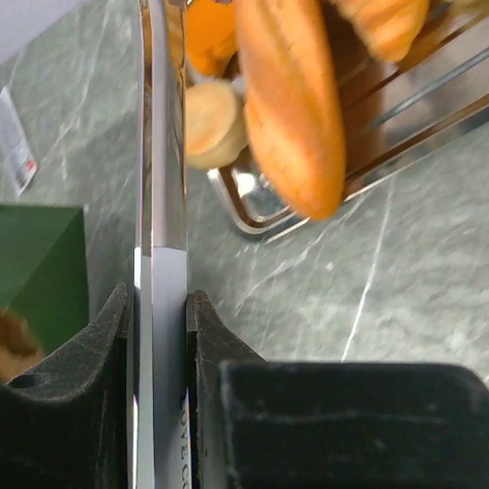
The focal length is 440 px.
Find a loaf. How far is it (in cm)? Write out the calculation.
Position in the image: (292, 111)
Edge pixels: (244, 113), (339, 103)
Apparent size = sqrt((339 - 244)^2 + (113 - 103)^2) = 96 px
True size ≈ 6.7 cm
Distance from the camera = focal length * true size / apparent size = 440 * 6.7 / 96 = 30.7 cm
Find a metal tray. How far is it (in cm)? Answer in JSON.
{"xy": [487, 58], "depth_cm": 27.9}
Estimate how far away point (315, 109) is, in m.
0.299
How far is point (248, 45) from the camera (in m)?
0.315
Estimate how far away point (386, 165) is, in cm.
32.3
